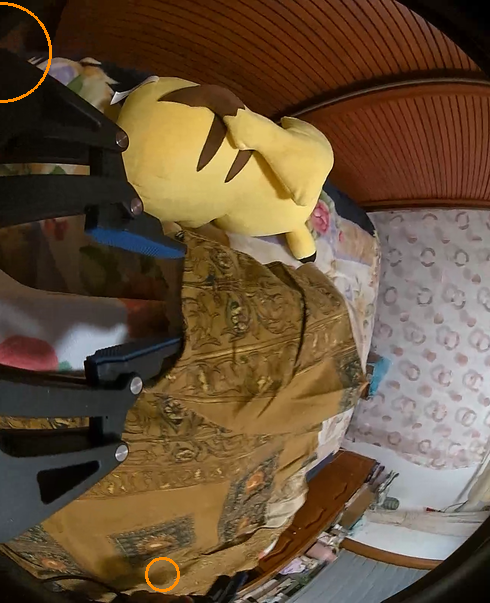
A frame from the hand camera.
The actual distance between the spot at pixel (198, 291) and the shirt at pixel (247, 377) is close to 0.065 m.
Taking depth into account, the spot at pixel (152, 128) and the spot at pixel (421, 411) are 2.278 m apart.
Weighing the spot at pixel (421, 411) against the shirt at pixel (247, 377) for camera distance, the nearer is the shirt at pixel (247, 377).
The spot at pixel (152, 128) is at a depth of 0.196 m.
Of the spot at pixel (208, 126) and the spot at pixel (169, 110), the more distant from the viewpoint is the spot at pixel (208, 126).
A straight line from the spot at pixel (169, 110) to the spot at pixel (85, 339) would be 0.240 m long.
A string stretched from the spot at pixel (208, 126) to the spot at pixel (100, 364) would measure 0.269 m.
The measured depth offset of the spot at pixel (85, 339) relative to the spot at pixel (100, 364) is 0.041 m.
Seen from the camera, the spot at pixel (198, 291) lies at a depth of 0.134 m.
